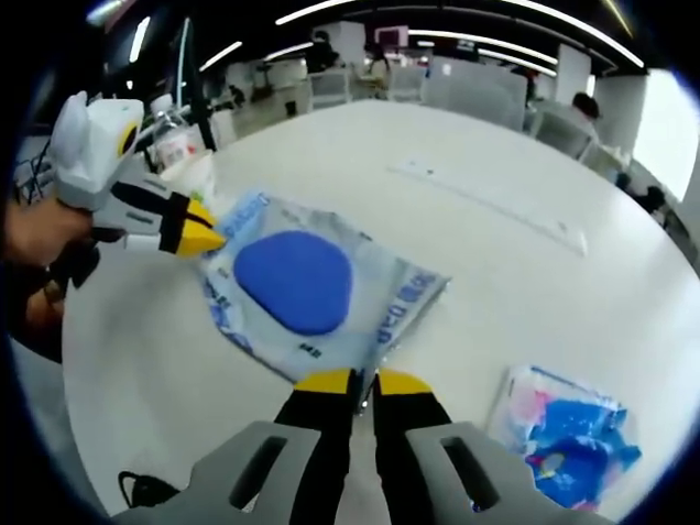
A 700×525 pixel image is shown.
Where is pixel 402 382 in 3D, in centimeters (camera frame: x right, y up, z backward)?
(2.2, -5.1, -8.9)

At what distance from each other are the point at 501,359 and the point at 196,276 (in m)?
0.26

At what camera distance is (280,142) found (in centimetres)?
43.7

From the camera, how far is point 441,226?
0.691 feet

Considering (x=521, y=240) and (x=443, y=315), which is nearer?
(x=443, y=315)

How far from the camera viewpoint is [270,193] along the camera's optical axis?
0.28m

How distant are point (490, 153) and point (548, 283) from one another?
318 millimetres

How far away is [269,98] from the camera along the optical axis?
3.65 m

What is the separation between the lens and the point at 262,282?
0.17 metres

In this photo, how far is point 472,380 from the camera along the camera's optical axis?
115 millimetres

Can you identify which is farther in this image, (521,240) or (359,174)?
(359,174)

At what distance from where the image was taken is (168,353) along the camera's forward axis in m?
0.14

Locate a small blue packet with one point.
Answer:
[569, 444]

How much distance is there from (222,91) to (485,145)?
5163mm

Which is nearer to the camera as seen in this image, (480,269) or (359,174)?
(480,269)

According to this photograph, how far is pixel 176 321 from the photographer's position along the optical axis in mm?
156

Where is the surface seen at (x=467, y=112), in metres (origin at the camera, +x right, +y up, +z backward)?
(0.503, 0.659, -0.770)

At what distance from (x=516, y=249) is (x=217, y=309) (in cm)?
26.8
